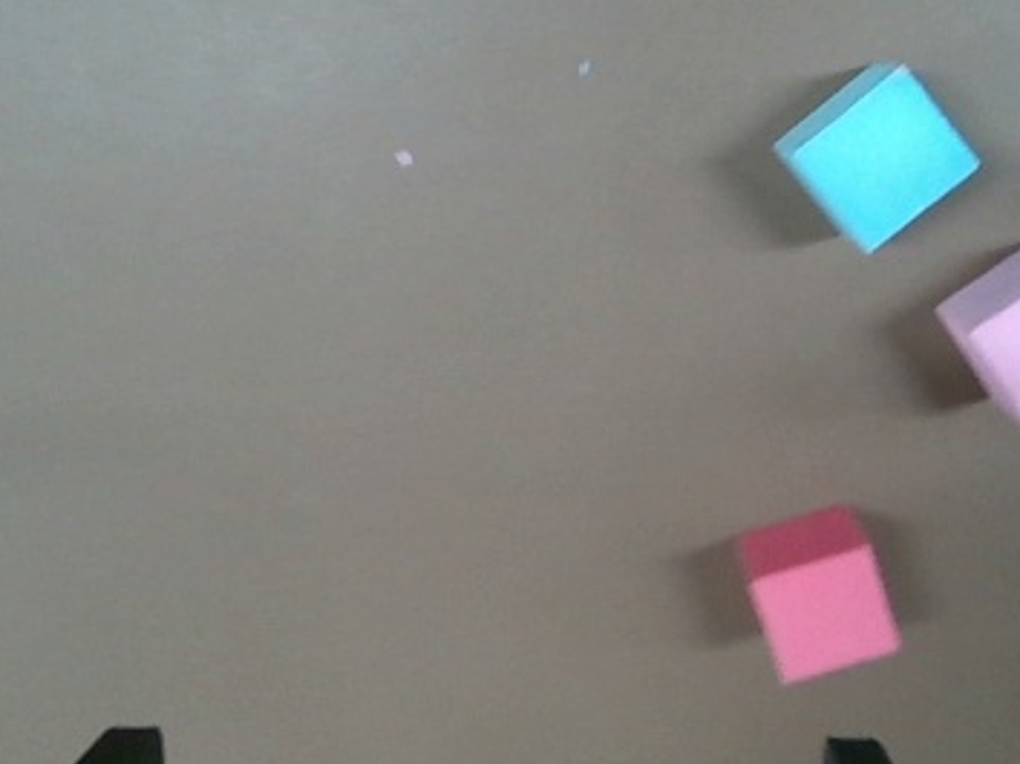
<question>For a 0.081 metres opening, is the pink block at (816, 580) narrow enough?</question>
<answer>Yep.</answer>
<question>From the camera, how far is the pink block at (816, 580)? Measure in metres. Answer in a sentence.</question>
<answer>Seen from the camera, the pink block at (816, 580) lies at a depth of 0.548 metres.</answer>
